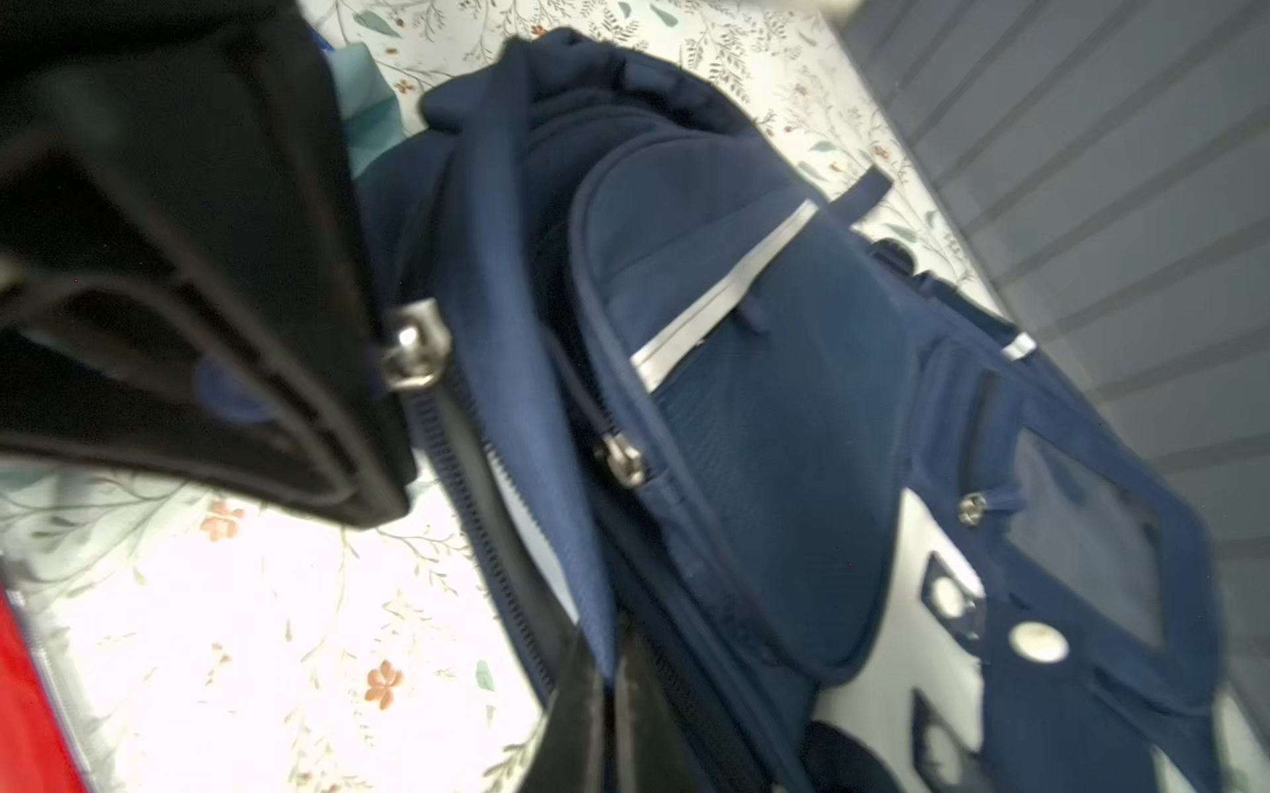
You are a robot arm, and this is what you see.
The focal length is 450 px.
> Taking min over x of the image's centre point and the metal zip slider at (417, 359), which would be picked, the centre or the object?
The object
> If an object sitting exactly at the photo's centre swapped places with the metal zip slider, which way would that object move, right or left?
Left
